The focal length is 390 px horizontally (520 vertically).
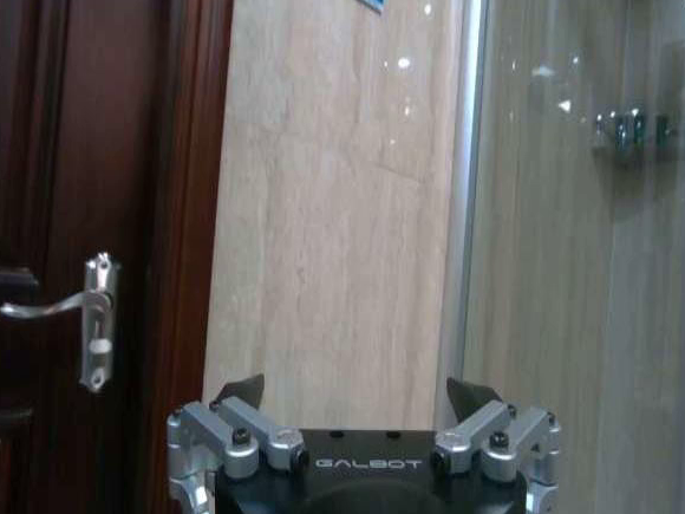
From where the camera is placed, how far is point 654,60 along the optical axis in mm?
571

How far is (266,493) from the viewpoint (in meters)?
0.11

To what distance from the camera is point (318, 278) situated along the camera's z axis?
1.997 ft

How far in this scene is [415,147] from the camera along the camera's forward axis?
2.372 feet

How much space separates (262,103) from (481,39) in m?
0.48

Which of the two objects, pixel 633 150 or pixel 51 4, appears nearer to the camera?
pixel 51 4

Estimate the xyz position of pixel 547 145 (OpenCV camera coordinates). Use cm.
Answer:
(36.0, -14.7, 68.3)

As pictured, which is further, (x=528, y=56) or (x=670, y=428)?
(x=528, y=56)

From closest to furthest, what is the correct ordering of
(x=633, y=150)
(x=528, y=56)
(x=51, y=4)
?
(x=51, y=4) → (x=633, y=150) → (x=528, y=56)

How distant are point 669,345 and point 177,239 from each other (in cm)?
65.3

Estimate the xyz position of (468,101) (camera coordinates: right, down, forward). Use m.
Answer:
(0.251, -0.235, 0.778)

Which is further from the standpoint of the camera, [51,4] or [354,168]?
[354,168]

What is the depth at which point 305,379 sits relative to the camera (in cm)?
60.0

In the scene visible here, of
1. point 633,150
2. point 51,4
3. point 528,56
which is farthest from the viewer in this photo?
point 528,56

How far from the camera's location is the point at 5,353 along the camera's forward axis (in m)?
0.46

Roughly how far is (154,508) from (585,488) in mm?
601

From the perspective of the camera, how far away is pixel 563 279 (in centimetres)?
64.5

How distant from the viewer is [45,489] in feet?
1.58

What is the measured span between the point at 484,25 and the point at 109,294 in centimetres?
76.5

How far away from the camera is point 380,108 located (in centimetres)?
67.6

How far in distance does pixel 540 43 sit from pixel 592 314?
0.38 m

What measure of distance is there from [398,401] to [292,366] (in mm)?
229

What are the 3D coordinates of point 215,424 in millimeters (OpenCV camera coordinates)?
(-46, 45, 137)
